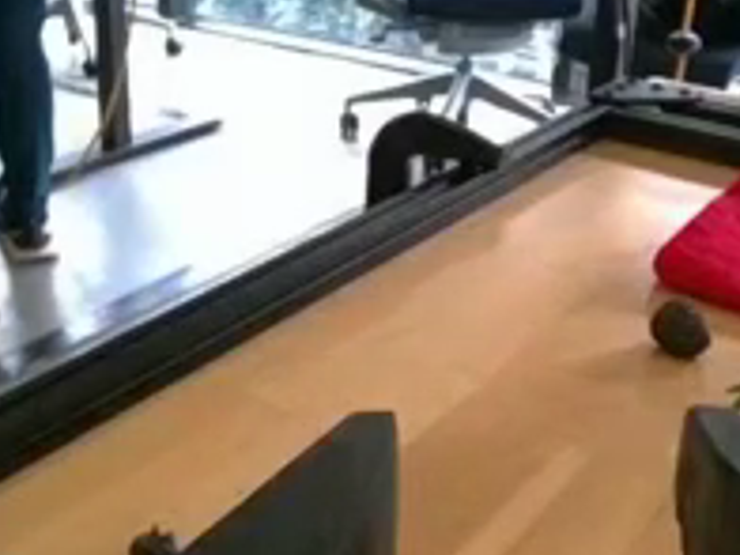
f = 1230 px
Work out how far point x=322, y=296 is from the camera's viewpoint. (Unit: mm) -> 588 millimetres
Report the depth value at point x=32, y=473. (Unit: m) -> 0.445 metres
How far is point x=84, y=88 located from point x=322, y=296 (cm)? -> 313.0 centimetres
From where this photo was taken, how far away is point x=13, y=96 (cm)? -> 231.3 centimetres
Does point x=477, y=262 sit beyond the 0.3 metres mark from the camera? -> Yes
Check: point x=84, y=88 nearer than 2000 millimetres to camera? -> No
